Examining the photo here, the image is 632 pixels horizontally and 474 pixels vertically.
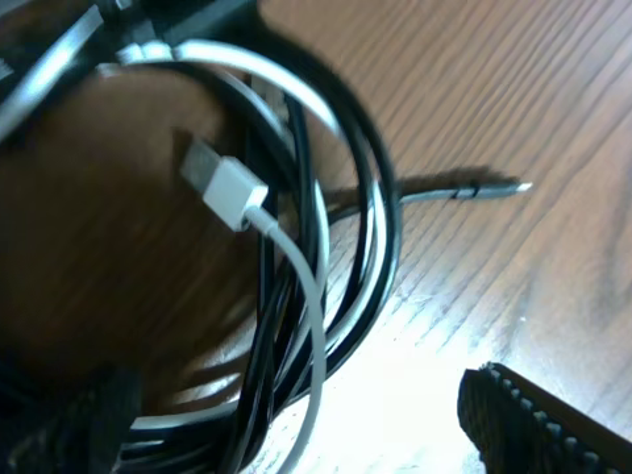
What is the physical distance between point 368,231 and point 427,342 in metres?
0.056

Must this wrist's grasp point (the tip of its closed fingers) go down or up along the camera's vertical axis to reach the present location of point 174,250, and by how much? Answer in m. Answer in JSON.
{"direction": "up", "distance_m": 0.030}

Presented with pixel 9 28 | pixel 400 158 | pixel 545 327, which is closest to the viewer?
pixel 9 28

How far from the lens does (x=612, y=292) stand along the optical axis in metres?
0.190

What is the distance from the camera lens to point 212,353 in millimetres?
127

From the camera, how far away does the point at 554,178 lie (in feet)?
0.564

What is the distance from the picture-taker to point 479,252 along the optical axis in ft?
0.529

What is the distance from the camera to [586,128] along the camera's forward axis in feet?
0.578

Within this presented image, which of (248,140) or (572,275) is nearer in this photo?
(248,140)

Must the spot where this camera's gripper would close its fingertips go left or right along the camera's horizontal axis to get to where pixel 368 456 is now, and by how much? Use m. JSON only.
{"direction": "right", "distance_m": 0.022}

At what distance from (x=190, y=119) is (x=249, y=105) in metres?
0.017

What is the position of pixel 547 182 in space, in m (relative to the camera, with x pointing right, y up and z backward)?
(0.091, 0.022, -0.171)

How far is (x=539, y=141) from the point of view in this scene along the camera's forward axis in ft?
0.549

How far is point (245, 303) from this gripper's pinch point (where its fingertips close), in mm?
41

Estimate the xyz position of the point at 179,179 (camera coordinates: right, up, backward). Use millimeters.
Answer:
(-39, 16, -120)

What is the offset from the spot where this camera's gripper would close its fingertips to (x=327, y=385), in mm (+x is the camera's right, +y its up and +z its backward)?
(8, -16, -47)

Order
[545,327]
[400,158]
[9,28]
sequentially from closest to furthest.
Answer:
[9,28]
[400,158]
[545,327]

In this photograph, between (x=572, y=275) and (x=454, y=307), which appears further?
(x=572, y=275)

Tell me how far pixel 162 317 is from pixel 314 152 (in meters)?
0.067

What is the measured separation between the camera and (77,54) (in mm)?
100

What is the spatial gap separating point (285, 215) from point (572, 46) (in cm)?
13.5

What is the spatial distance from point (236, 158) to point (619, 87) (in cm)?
16.5

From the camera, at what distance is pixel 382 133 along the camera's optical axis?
142 mm

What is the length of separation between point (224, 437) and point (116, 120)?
9.3 cm

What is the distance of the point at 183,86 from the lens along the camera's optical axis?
0.118 meters

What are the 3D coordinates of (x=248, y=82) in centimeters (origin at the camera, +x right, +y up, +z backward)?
(-2.0, 4.5, -12.3)

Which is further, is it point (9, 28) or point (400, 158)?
point (400, 158)
